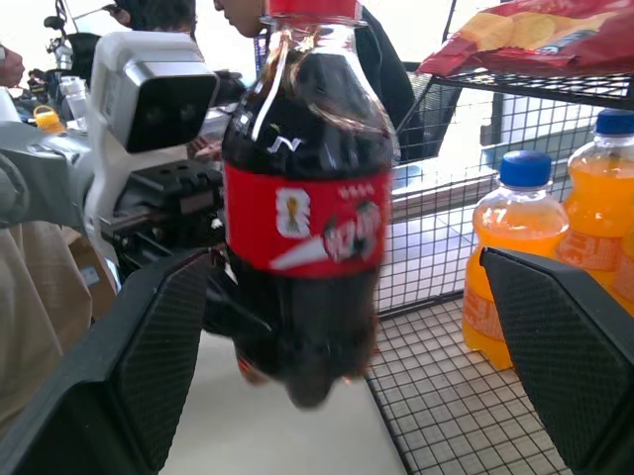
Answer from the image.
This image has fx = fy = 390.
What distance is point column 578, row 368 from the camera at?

0.067 metres.

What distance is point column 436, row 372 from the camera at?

0.302 metres.

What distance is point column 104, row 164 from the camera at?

0.172 metres.

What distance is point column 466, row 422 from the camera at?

0.262 metres.

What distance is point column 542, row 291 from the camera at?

0.077 metres.

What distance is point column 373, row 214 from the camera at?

0.124 metres.

